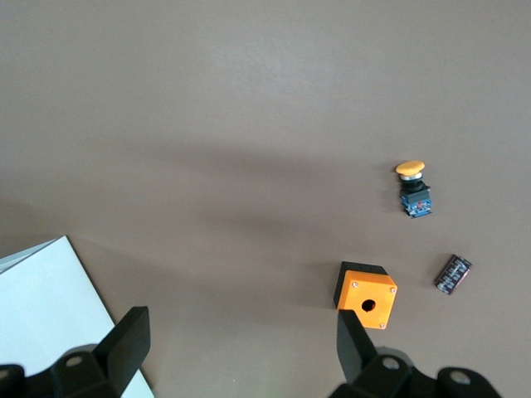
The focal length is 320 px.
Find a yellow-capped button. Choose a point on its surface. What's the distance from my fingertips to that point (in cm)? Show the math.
Where the fingertips would meet: pixel (246, 317), depth ~ 16.4 cm
Yellow-capped button: pixel (408, 169), depth ~ 46.7 cm
Forward = object depth - fingertip depth = 46.7 - 16.4 = 30.3 cm
Right of the fingertips ~ 21.7 cm
Down from the fingertips ~ -10.5 cm
Straight-line distance = sqrt(forward**2 + right**2 + down**2) = sqrt(30.3**2 + 21.7**2 + (-10.5)**2) = 38.7 cm
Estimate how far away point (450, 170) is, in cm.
49.0
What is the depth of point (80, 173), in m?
0.496
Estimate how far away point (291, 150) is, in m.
0.484
